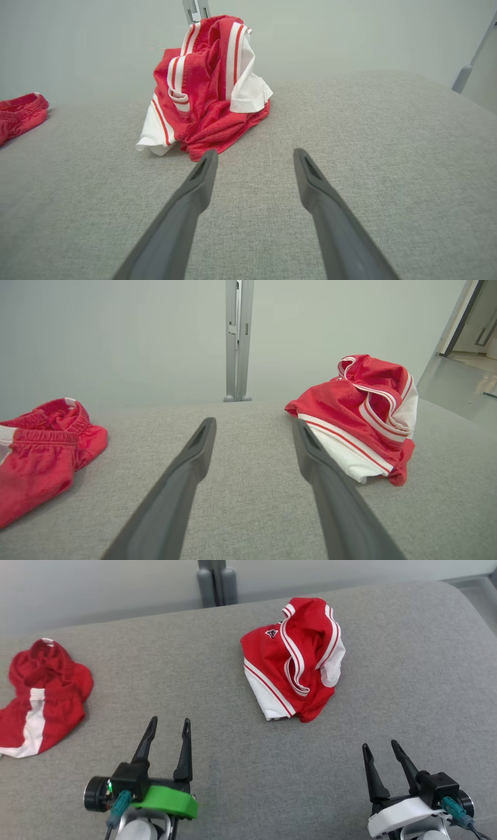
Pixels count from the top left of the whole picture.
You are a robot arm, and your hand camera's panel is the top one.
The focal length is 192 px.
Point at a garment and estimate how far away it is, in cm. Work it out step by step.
Pixel: (210, 89)
Edges: (194, 161), (230, 16)
Size in pixels = √((230 - 194)² + (161 - 16)²) = 149 px
Physical size ≈ 18.6 cm
Distance from the camera = focal length × physical size / size in pixels = 192 × 18.6 / 149 = 24.0 cm
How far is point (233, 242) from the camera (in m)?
0.162
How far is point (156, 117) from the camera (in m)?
0.260
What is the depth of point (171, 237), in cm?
6.0
